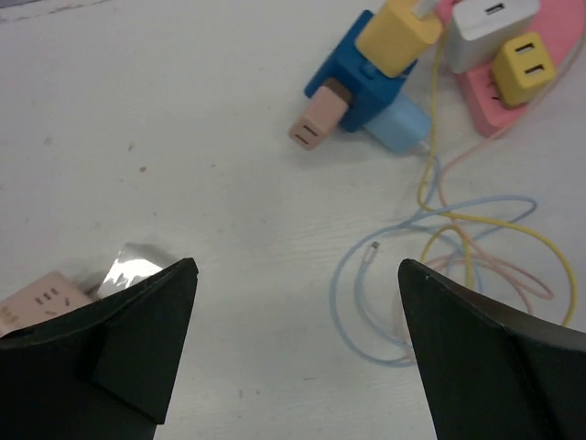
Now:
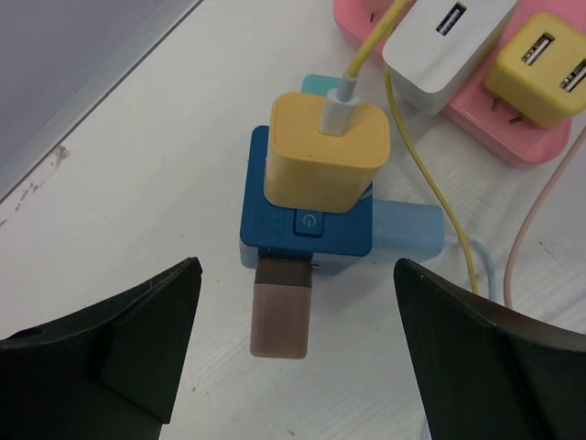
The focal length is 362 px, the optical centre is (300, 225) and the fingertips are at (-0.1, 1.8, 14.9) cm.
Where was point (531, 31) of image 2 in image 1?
[526, 38]
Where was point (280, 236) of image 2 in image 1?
[351, 65]
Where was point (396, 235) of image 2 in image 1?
[400, 114]
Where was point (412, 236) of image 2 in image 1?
[408, 121]
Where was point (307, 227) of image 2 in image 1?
[367, 70]
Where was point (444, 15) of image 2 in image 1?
[491, 6]
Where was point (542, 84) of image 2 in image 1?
[516, 67]
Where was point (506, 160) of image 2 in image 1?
[477, 127]
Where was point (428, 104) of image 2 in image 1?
[458, 56]
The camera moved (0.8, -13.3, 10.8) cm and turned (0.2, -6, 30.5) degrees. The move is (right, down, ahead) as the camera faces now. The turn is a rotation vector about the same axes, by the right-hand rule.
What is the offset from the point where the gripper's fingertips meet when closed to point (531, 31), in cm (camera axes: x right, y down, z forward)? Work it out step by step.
Match in image 1: (526, 38)
Lens distortion: small
With the camera's turn undone = (526, 38) rotated by (-0.2, 6, -30.5) degrees = (443, -75)
Parallax in y = -75 − 31 = -106 px
Pixels from centre = -75 − 225 = -300 px
Depth = (focal length × move down − pixels from centre × move ahead) ÷ parallax = (362 × (-13.3) − (-300) × 10.8) ÷ (-106) = (-4814.6 − (-3240)) ÷ (-106) = -1574.6 ÷ (-106) = 14.9 cm
Right of the camera ≈ 9.7 cm
Down from the camera ≈ -8.2 cm
From the fingertips = (right, down, depth) − fingertips = (9.7, -8.2, 14.9) − (-0.1, 1.8, 14.9) = (9.8, -10.0, 0.0) cm
Would the fingertips close on that exact spot? no
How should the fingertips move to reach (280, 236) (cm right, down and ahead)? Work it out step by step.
Match in image 1: (351, 65)
Lens distortion: small
With the camera's turn undone = (351, 65) rotated by (-0.2, 6, -30.5) degrees = (299, 52)
Parallax in y = 52 − 236 = -184 px
Pixels from centre = 52 − 225 = -173 px
Depth = (focal length × move down − pixels from centre × move ahead) ÷ parallax = (362 × (-13.3) − (-173) × 10.8) ÷ (-184) = (-4814.6 − (-1868.4)) ÷ (-184) = -2946.2 ÷ (-184) = 16.0 cm
Right of the camera = (x − centre x) × depth ÷ focal length = (280 − 300) × 16.0 ÷ 362 = -0.9 cm
Down from the camera = (y − centre y) × depth ÷ focal length = (236 − 225) × 16.0 ÷ 362 = 0.5 cm
From the fingertips = (right, down, depth) − fingertips = (-0.9, 0.5, 16.0) − (-0.1, 1.8, 14.9) = (-0.8, -1.3, 1.1) cm
Would the fingertips close on that exact spot? no
